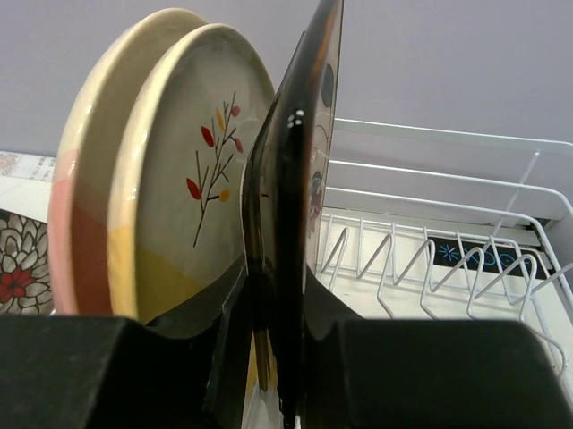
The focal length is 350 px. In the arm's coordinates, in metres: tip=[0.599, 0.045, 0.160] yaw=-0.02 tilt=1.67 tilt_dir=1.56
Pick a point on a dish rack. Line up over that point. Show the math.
Dish rack: pixel (457, 230)
Where the gripper would land: (263, 378)
Offset right in the picture ≈ 0.186 m
Offset up in the picture ≈ 0.148 m
Picture right, in the arm's axes = (cos(yaw), sin(yaw)) = (cos(-0.02), sin(-0.02)) = (1.000, -0.020)
Picture up, in the arm's axes = (-sin(yaw), cos(yaw)) = (0.020, 1.000)
Move = offset right · picture right + offset up · picture up = 0.186 · (1.000, -0.020) + 0.148 · (0.020, 1.000) = (0.189, 0.144) m
New position = tip + move = (0.599, 0.045) + (0.189, 0.144) = (0.788, 0.189) m
Length of the move = √(0.189² + 0.144²) = 0.238 m
Already lined up (within 0.02 m)? 0.238 ≥ 0.02, so no
